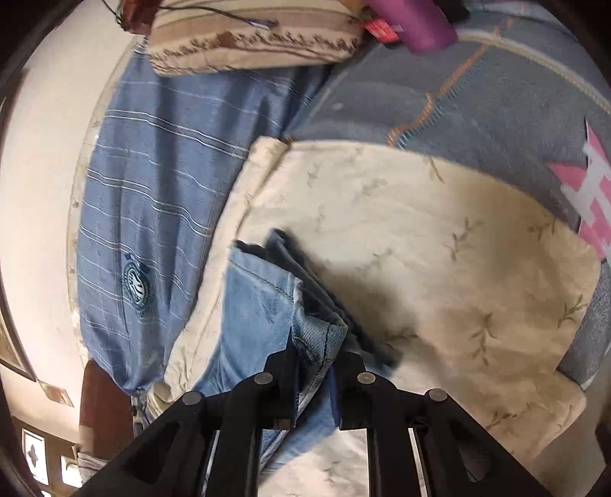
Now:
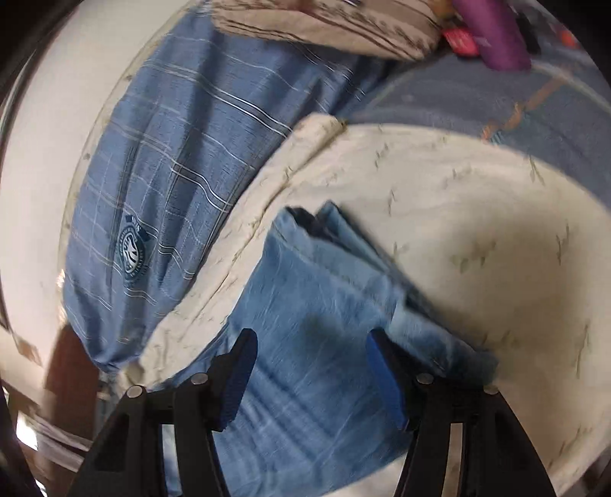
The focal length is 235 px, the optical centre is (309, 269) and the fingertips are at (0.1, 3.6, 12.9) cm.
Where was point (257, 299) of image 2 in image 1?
[230, 316]
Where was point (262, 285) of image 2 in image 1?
[229, 306]
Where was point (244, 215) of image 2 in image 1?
[223, 239]
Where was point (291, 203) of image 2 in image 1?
[252, 227]
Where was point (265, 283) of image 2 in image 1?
[231, 304]
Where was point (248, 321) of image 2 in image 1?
[228, 335]
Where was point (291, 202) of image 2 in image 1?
[253, 226]
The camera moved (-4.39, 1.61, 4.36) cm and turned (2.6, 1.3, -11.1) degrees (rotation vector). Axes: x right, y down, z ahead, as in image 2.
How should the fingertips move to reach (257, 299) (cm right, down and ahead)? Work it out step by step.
Match in image 1: (230, 316)
Lens distortion: too large to triangulate
Depth by eye ≈ 17.0 cm
Right of the camera = (x − centre x) × depth / focal length = (257 − 309) × 17.0 / 235 = -3.8 cm
Down from the camera = (y − centre y) × depth / focal length = (299 − 269) × 17.0 / 235 = 2.2 cm
From the fingertips = (right, down, depth) − fingertips = (-3.8, 2.2, 17.0) − (0.1, 3.6, 12.9) = (-3.9, -1.4, 4.1) cm
If I closed now, would that point be between the fingertips? no
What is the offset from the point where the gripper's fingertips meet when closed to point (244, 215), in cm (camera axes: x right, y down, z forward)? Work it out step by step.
Match in image 1: (223, 239)
Lens distortion: too large to triangulate
Depth by eye ≈ 31.7 cm
Right of the camera ≈ -9.2 cm
Down from the camera ≈ -7.6 cm
From the fingertips = (right, down, depth) − fingertips = (-9.2, -7.6, 31.7) − (0.1, 3.6, 12.9) = (-9.3, -11.2, 18.8) cm
If I closed now, would that point be between the fingertips? no
